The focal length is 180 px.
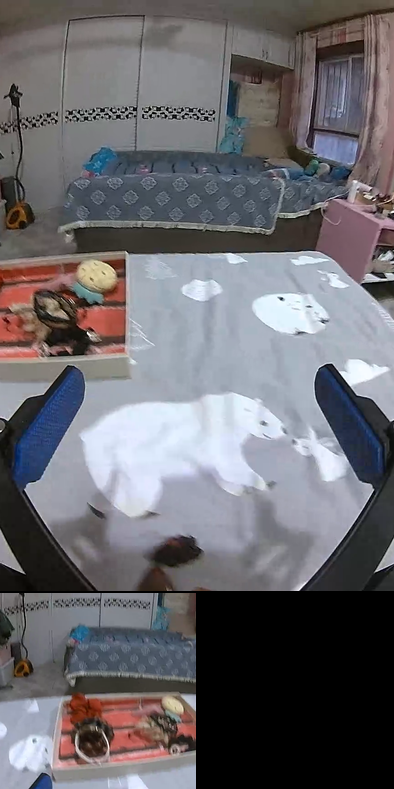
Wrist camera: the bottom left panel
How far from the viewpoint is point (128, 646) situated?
5.172 feet

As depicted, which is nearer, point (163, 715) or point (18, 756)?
point (18, 756)

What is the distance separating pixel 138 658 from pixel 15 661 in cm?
241.8

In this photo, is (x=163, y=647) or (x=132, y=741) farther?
(x=163, y=647)

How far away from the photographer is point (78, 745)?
0.330m

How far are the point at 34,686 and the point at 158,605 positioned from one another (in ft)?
9.356

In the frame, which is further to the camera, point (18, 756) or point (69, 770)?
point (18, 756)

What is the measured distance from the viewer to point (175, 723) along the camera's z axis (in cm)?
40.8

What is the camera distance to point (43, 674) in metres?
3.084

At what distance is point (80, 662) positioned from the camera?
157.7 centimetres

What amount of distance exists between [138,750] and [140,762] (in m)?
0.068

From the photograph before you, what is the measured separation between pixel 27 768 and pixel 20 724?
0.153m

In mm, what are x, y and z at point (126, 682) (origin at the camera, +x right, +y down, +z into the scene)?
(266, -77, 1712)

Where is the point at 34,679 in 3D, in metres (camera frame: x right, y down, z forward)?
(-1.053, -0.210, 2.908)

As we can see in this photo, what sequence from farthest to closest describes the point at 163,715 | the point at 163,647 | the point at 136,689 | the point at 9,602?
the point at 9,602 → the point at 136,689 → the point at 163,647 → the point at 163,715

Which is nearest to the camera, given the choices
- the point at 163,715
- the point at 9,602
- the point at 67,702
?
the point at 163,715

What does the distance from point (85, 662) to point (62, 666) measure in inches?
76.09

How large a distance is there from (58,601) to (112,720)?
3364mm

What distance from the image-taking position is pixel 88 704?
0.447 m

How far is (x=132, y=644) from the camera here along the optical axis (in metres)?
1.591

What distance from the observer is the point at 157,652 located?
1.616m

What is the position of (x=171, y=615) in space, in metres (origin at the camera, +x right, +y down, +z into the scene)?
(1.462, -1.654, 3.410)

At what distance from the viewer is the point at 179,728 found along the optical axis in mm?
397
